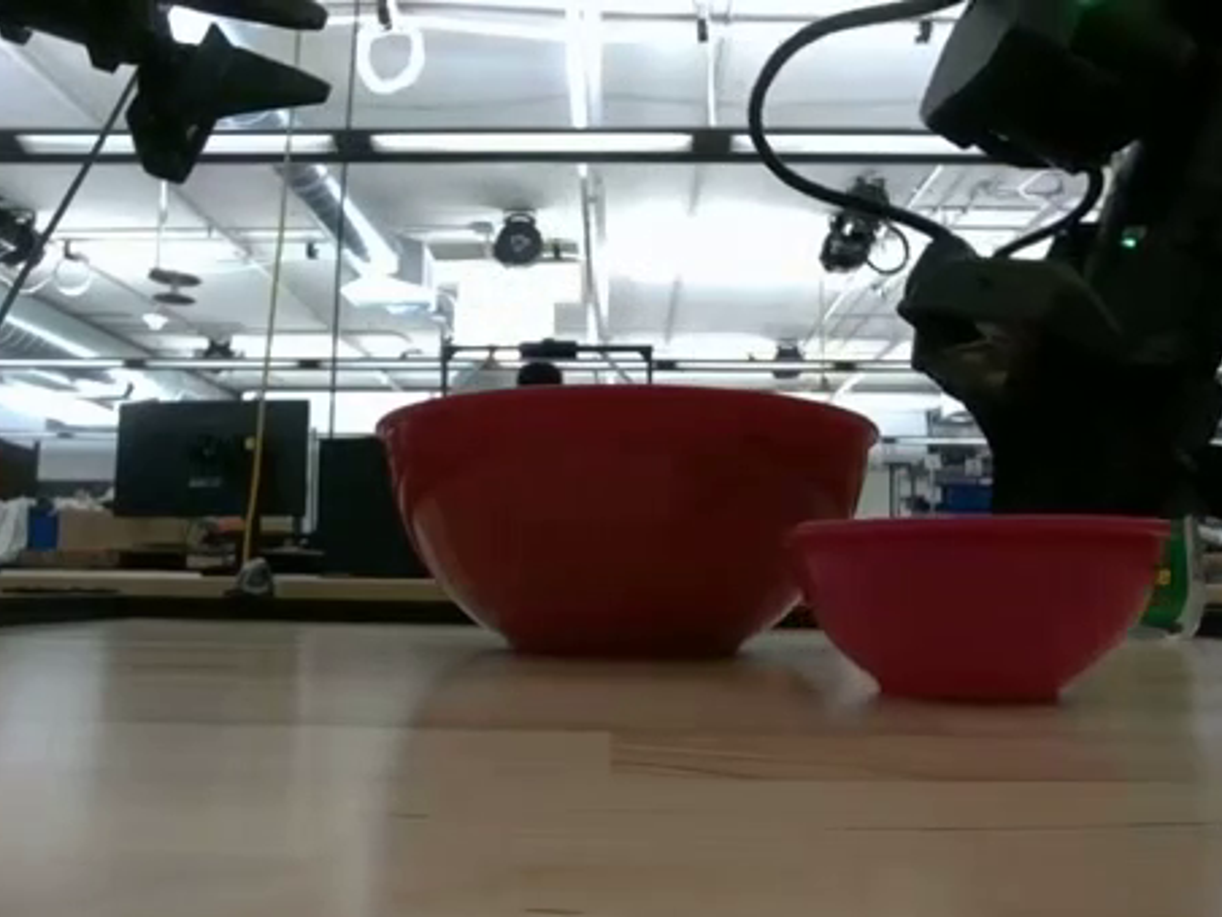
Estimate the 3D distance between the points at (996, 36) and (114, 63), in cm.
39.7
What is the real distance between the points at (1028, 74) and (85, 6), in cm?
39.8
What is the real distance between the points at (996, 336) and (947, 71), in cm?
11.6
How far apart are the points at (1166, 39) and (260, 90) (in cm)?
39.5
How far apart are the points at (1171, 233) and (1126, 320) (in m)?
0.066
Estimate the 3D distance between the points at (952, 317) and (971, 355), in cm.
9.5
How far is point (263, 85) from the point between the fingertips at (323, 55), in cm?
3.7
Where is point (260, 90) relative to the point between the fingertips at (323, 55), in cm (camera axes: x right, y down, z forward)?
-3.5, 1.3, 1.0
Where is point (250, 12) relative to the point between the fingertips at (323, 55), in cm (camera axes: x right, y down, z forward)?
-2.2, -0.3, -3.4
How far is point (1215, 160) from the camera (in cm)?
29.1
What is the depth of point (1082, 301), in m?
0.240
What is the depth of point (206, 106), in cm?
44.4
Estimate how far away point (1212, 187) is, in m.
0.290
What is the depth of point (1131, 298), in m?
0.294
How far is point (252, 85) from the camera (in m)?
0.447
